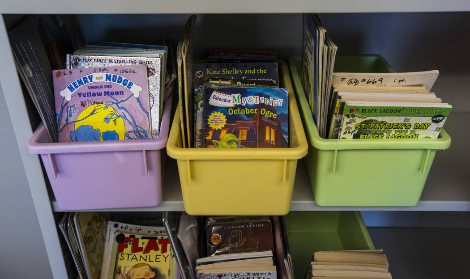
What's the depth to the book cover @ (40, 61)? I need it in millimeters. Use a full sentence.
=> From the viewpoint of this photo, the book cover @ (40, 61) is 903 mm away.
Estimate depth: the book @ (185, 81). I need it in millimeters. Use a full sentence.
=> The camera sees the book @ (185, 81) at a depth of 878 mm.
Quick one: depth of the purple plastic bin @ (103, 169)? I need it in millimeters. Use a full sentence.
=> From where the picture was taken, the purple plastic bin @ (103, 169) is about 895 mm away.
